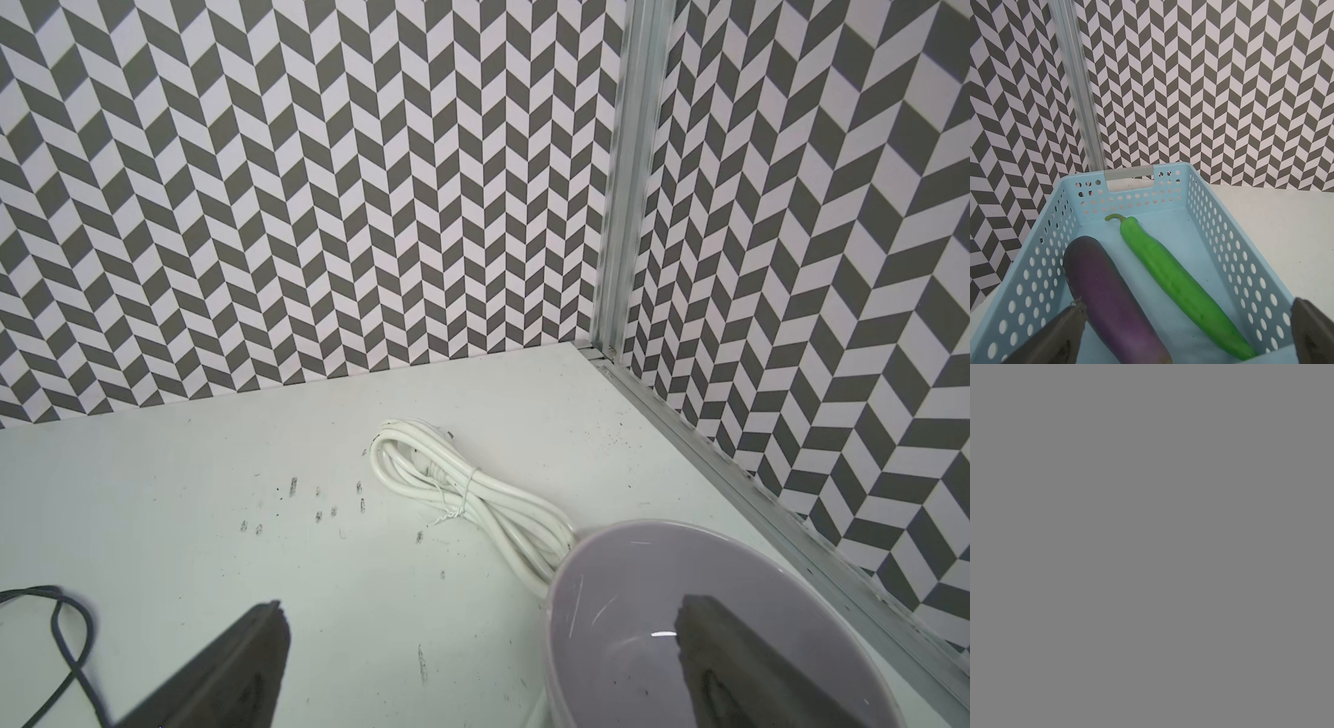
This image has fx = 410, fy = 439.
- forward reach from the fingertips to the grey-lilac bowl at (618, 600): 6.7 cm
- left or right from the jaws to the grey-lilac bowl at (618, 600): right
